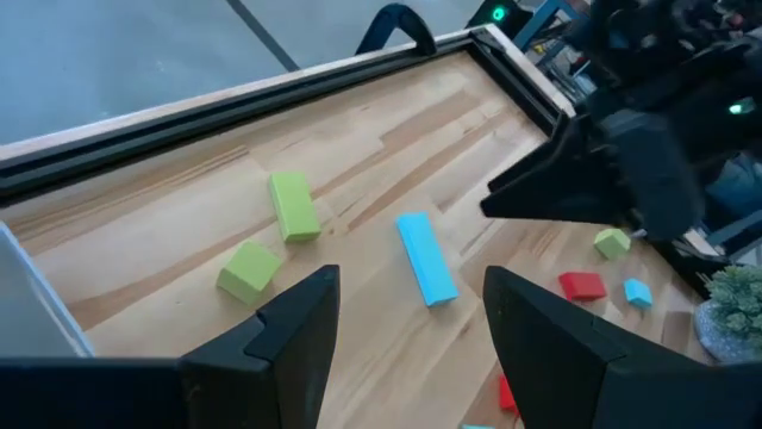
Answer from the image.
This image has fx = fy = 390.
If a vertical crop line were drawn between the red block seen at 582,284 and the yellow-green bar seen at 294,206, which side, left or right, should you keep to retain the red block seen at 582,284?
right
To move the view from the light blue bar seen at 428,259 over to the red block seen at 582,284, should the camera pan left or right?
right
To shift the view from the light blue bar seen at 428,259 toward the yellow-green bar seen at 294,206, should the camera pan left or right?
left
